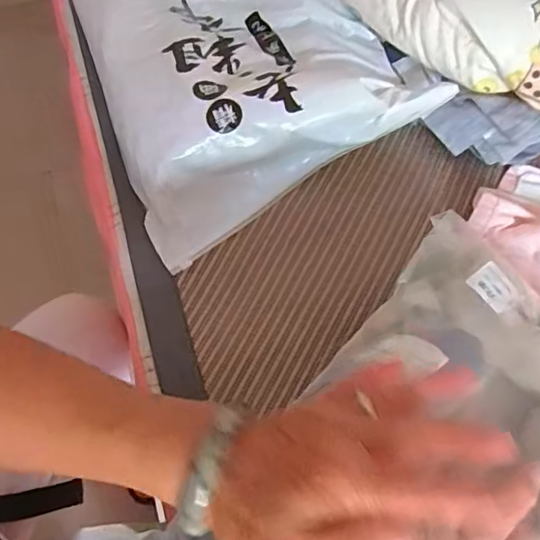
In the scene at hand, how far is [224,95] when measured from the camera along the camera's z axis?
1.733 ft

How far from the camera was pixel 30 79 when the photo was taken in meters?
1.569

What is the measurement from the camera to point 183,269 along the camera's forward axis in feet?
1.762

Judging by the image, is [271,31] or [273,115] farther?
[271,31]

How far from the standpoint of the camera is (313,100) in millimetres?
525

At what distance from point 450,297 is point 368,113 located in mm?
215

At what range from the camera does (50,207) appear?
1824 mm

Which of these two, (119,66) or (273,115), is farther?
(119,66)

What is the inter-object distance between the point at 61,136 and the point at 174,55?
4.249 ft

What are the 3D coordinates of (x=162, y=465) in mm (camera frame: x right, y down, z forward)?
(-56, 99, 276)

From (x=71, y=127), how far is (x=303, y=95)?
4.463 ft

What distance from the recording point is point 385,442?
27.6cm

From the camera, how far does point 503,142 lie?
56.8 centimetres

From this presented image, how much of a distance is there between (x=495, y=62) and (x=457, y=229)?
0.612 ft

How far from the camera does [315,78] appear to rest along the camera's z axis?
0.535 metres

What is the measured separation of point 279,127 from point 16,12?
1268mm

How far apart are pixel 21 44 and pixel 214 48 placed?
119.2 cm

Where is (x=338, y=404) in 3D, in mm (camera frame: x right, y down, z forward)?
(36, 71, 293)

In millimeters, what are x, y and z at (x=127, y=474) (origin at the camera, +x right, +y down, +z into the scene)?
(-75, 106, 283)

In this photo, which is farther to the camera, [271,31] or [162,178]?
[271,31]

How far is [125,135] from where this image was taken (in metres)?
0.577
